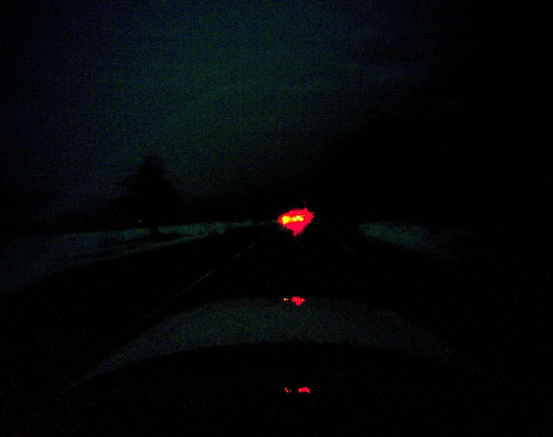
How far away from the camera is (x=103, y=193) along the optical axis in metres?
7.90

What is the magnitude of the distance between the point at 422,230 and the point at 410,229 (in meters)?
2.29

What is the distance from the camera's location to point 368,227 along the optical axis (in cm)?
2399

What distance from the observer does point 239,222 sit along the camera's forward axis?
3433 centimetres

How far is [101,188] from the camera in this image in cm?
780

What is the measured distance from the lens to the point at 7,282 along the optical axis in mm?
4476

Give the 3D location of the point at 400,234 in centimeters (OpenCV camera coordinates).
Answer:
(817, 113, 1407)

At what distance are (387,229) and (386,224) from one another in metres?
6.44

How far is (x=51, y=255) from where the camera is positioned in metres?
8.85

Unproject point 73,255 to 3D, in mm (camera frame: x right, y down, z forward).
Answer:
(-9075, 1645, 9095)

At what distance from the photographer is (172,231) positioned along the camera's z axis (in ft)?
67.3

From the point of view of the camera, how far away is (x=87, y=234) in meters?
7.62

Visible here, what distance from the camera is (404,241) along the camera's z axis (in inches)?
492

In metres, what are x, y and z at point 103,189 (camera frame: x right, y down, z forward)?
(-6.73, -1.05, 7.86)
